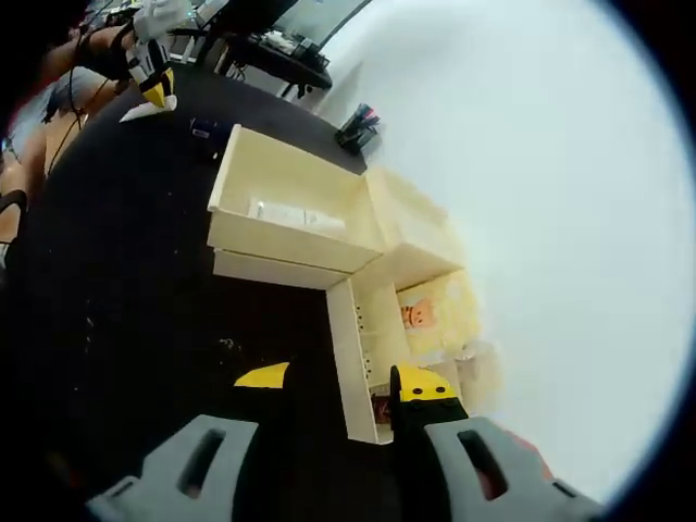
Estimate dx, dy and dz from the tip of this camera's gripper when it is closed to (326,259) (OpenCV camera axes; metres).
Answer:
(-0.031, -0.057, 0.120)

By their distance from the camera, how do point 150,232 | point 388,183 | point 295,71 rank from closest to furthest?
point 150,232, point 388,183, point 295,71

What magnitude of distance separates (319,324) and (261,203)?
16.9 cm

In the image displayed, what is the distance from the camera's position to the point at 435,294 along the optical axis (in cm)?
32.0

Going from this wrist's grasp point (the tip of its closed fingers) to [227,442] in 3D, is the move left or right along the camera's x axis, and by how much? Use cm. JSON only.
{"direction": "left", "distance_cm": 4.5}

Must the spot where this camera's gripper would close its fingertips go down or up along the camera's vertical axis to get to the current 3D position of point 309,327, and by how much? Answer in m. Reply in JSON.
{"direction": "down", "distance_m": 0.031}

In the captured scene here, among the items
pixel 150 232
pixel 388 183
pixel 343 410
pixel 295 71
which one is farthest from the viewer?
pixel 295 71

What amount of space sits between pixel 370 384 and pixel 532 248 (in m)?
0.332

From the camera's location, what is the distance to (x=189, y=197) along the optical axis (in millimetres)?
247

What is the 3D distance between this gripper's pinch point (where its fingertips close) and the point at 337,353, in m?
0.170

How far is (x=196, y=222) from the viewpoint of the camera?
9.51 inches

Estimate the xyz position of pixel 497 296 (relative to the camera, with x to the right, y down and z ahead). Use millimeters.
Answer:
(253, 59, 319)

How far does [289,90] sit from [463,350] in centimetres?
250.0

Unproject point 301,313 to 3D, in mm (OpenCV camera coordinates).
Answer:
(-55, 68, 287)

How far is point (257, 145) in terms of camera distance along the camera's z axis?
22.7 centimetres

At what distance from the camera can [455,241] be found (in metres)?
0.388

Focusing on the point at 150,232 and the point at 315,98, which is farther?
the point at 315,98

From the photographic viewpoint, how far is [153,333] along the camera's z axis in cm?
15.7

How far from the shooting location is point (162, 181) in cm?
22.4

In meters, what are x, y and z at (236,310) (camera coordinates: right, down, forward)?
(-0.120, 0.055, 0.232)

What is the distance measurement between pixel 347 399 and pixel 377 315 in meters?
0.129

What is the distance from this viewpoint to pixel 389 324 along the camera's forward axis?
0.310 meters

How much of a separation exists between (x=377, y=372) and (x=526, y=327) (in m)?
0.246

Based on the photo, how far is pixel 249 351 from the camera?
0.719ft

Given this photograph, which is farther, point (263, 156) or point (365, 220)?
point (365, 220)

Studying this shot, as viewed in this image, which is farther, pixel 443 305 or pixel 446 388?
pixel 443 305

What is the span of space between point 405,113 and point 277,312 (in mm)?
639
